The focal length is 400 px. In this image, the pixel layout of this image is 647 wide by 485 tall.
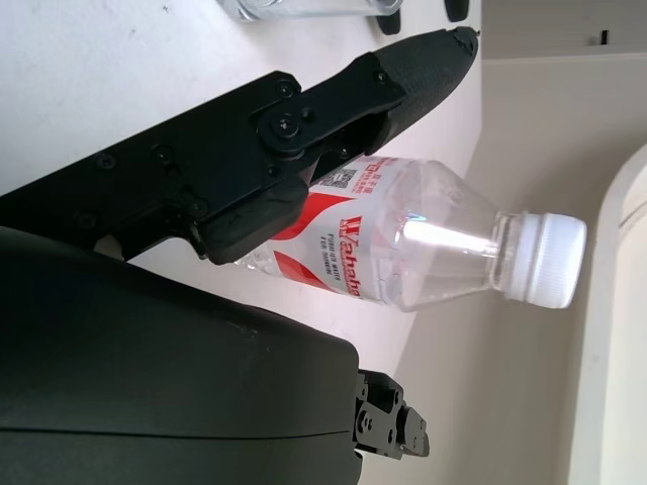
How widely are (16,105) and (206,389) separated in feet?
0.410

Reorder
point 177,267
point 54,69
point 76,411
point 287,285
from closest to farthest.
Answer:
point 76,411, point 54,69, point 177,267, point 287,285

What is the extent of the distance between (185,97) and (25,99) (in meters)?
0.065

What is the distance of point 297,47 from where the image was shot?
0.246 meters

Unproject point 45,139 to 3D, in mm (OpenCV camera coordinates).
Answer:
(-100, -36, 137)

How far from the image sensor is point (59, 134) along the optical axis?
140 mm

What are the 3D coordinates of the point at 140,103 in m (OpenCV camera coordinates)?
(-0.080, -0.058, 0.164)

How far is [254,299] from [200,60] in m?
0.147

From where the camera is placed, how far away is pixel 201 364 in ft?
0.203

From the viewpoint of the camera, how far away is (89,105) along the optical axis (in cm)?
14.7

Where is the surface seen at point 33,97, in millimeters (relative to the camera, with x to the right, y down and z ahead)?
(-99, -49, 131)

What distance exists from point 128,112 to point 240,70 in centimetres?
6.9

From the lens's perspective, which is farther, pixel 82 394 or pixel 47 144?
pixel 47 144

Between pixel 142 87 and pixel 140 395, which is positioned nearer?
pixel 140 395

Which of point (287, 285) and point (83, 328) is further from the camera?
point (287, 285)

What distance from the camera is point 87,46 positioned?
14.2 cm

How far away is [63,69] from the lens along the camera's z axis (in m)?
0.137

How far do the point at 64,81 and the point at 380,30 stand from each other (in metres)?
0.269

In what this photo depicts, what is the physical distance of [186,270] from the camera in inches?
8.20

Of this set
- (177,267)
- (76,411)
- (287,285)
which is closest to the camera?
(76,411)

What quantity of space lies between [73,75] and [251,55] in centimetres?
9.7

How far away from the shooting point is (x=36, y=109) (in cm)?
13.3

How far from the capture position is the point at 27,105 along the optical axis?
0.130 metres
